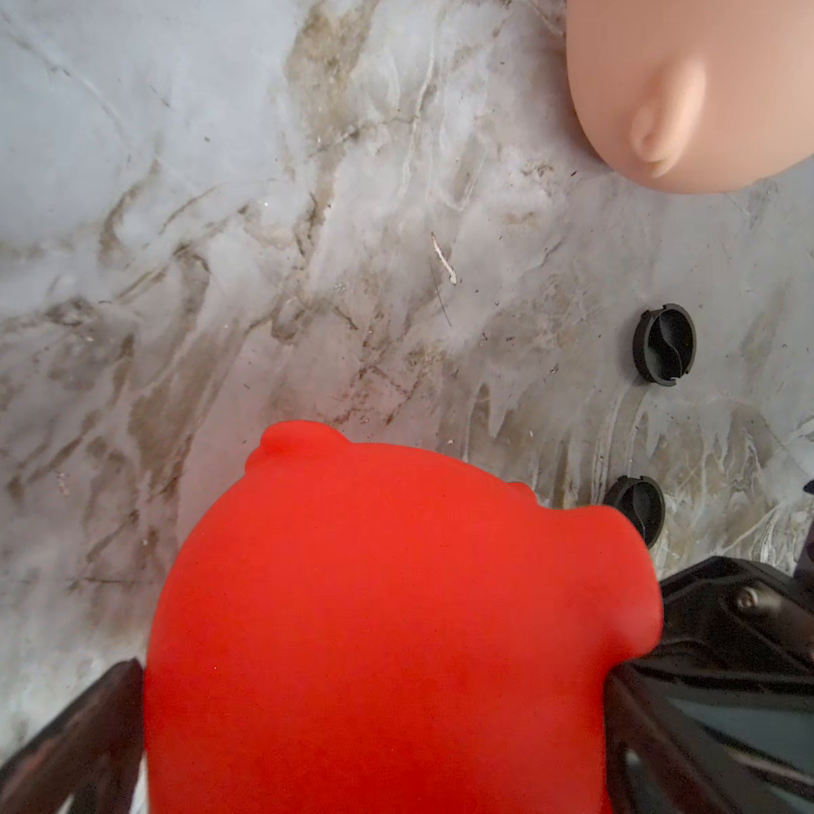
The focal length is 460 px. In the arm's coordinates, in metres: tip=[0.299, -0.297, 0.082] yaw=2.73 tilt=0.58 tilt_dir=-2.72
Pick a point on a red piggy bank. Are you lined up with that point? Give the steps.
Red piggy bank: pixel (395, 623)
Where the gripper would land: (372, 682)
Error right in the image ~ -0.003 m
Error up in the image ~ 0.020 m
Image right, in the arm's axes = (cos(yaw), sin(yaw)) = (cos(2.73), sin(2.73)) = (-0.916, 0.400)
Image up, in the arm's axes = (-sin(yaw), cos(yaw)) = (-0.400, -0.916)
Move = error right * image right + error up * image up = -0.003 * (-0.916, 0.400) + 0.020 * (-0.400, -0.916) = (-0.005, -0.020) m
Goal = tip + move = (0.299, -0.297) + (-0.005, -0.020) = (0.294, -0.317) m
Length of the move = sqrt((-0.005)**2 + (-0.020)**2) = 0.021 m
Lined up (within 0.02 m)? 0.021 >= 0.02, so no
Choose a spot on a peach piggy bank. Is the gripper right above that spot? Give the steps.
Peach piggy bank: pixel (716, 89)
Where the gripper would land: (372, 682)
Error right in the image ~ 0.107 m
Error up in the image ~ 0.137 m
Image right, in the arm's axes = (cos(yaw), sin(yaw)) = (cos(2.73), sin(2.73)) = (-0.916, 0.400)
Image up, in the arm's axes = (-sin(yaw), cos(yaw)) = (-0.400, -0.916)
Move = error right * image right + error up * image up = 0.107 * (-0.916, 0.400) + 0.137 * (-0.400, -0.916) = (-0.153, -0.083) m
Goal = tip + move = (0.299, -0.297) + (-0.153, -0.083) = (0.146, -0.380) m
Length of the move = sqrt((-0.153)**2 + (-0.083)**2) = 0.174 m
Lined up (within 0.02 m)? 0.174 >= 0.02, so no
